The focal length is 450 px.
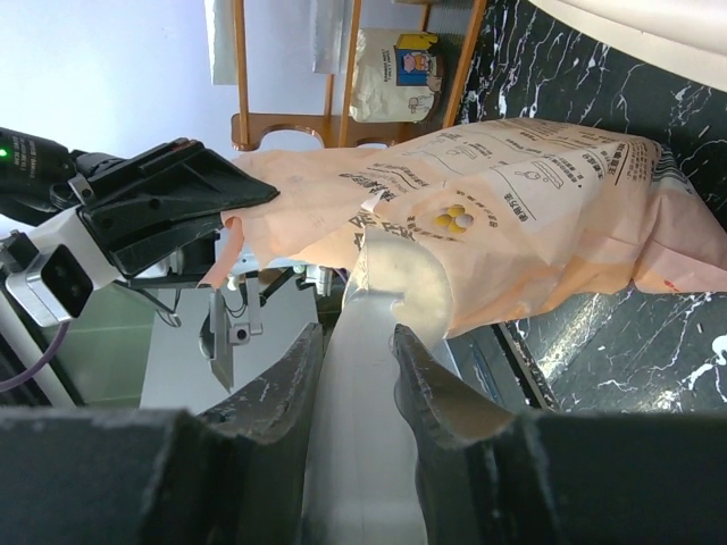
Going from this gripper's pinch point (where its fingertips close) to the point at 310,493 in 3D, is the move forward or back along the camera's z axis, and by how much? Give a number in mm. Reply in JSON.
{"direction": "back", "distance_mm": 58}

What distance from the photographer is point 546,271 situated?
0.248m

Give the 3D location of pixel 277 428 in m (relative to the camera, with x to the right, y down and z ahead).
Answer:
(-0.014, 0.023, 0.067)

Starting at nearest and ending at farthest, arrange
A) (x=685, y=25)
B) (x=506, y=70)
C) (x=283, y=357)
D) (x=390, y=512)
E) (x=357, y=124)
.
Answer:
(x=390, y=512) → (x=283, y=357) → (x=685, y=25) → (x=506, y=70) → (x=357, y=124)

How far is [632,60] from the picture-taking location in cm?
33.6

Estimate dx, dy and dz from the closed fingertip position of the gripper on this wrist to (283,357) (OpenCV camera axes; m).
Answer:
(-0.019, 0.000, -0.039)

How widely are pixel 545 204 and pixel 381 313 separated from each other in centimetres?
14.6

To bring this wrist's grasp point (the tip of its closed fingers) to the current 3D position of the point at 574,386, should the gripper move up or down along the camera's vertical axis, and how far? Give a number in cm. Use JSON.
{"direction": "down", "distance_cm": 8.5}

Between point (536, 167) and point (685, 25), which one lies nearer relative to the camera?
point (685, 25)

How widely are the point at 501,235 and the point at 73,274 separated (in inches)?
10.80

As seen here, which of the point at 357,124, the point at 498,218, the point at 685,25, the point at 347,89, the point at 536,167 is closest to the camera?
the point at 685,25

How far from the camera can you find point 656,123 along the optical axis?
1.049 ft

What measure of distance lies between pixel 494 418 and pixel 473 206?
19.2 cm

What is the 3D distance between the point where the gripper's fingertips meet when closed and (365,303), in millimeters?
16

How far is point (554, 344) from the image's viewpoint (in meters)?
0.446

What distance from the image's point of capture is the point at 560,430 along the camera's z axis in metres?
0.034

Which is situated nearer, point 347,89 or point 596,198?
point 596,198

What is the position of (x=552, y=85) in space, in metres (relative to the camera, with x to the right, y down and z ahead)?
(0.178, -0.185, 0.426)

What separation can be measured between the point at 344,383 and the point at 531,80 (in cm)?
44.7

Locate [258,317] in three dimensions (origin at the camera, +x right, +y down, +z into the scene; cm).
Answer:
(-26.2, 9.6, 106.5)

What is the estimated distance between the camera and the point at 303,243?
26.9 cm

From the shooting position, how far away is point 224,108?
2.610 feet

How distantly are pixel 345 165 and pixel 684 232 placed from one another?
0.754 ft

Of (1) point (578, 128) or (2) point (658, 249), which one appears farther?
(1) point (578, 128)

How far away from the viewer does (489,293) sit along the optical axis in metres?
0.237

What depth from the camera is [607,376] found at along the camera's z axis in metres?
0.380

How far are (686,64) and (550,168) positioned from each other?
8.0 cm
